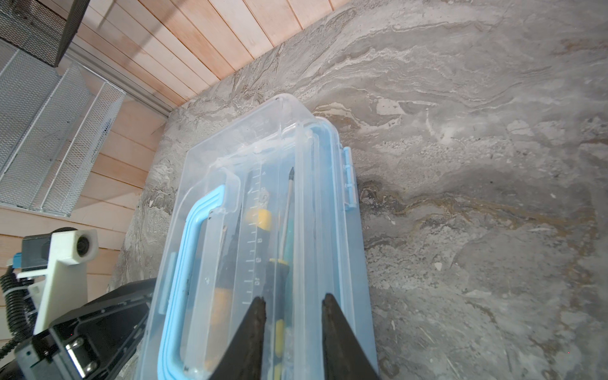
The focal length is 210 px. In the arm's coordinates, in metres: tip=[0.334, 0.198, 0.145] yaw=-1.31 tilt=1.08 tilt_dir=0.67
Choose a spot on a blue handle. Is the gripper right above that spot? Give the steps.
Blue handle: pixel (169, 360)
Where the gripper would land: (372, 304)
Gap right in the image ~ -0.097 m
Gap up in the image ~ -0.028 m
Image right, in the arm's axes = (cos(yaw), sin(yaw)) = (cos(-1.31), sin(-1.31)) = (0.258, -0.966)
Image up, in the arm's axes = (-sin(yaw), cos(yaw)) = (0.966, 0.258)
Move = gap right * image right + gap up * image up = -0.097 * (0.258, -0.966) + (-0.028) * (0.966, 0.258) = (-0.052, 0.086) m
Target = tip + move = (0.334, 0.198) + (-0.052, 0.086) = (0.282, 0.284) m
Distance to move = sqrt((-0.052)**2 + 0.086**2) = 0.100 m
Lined up (within 0.02 m)? 0.100 >= 0.02, so no
